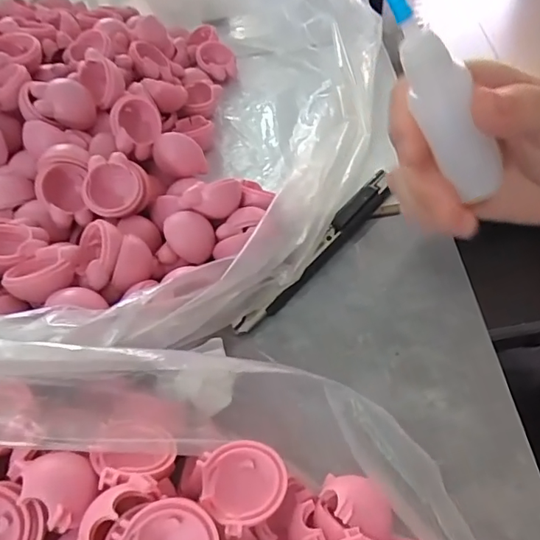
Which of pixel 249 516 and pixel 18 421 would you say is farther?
pixel 18 421

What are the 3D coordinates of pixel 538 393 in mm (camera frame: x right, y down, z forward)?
(203, 94, 362)

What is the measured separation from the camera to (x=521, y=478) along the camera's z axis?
0.641 feet

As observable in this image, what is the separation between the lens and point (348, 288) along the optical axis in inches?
10.45

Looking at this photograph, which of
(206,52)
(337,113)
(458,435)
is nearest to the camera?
(458,435)

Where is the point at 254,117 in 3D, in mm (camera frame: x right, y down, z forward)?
(-10, -108, 364)

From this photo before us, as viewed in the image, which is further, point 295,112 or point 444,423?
point 295,112

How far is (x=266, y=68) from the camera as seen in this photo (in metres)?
0.40

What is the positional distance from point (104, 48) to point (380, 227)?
212 mm

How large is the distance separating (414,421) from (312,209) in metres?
0.12

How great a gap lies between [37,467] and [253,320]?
0.378ft

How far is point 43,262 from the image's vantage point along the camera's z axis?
0.24 meters

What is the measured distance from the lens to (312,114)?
1.129ft

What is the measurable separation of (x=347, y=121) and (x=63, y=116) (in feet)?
0.55

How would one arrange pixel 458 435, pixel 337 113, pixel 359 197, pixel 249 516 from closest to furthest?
1. pixel 249 516
2. pixel 458 435
3. pixel 359 197
4. pixel 337 113

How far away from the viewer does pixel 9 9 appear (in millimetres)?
384

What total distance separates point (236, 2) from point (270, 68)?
6.6 centimetres

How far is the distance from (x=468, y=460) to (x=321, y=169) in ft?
0.57

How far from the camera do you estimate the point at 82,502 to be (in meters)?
0.17

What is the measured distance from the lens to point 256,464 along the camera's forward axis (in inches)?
7.01

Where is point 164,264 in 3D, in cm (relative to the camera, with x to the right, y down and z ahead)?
(-5.4, -0.2, 26.0)

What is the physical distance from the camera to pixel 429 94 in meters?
0.18

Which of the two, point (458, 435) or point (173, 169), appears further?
point (173, 169)
